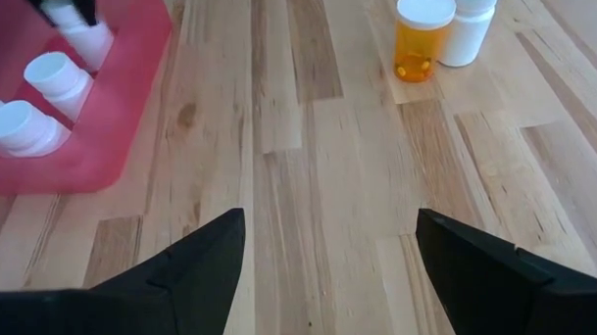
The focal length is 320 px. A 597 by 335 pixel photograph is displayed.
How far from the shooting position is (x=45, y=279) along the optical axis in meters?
0.25

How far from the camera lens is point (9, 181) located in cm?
26.2

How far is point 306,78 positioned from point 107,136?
7.29 inches

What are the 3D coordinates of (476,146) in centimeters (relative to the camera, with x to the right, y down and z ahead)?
(14.4, -1.7, 25.3)

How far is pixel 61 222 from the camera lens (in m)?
0.27

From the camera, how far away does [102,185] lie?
0.27 metres

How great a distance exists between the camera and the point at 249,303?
8.52 inches

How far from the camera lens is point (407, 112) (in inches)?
10.99

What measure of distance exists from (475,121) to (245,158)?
0.651 ft

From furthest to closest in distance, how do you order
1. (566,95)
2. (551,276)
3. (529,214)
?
1. (566,95)
2. (529,214)
3. (551,276)

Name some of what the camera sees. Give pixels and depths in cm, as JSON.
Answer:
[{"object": "white cap", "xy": [425, 7], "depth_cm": 24.8}]

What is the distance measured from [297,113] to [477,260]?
0.24 meters

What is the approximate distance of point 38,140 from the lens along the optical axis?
0.24 metres

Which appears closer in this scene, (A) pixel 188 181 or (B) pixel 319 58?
(A) pixel 188 181

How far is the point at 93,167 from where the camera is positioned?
256mm

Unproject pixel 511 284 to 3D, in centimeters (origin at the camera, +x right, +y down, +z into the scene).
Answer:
(4.4, 2.4, 6.4)

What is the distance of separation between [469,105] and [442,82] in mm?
33

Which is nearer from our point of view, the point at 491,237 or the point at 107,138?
the point at 491,237
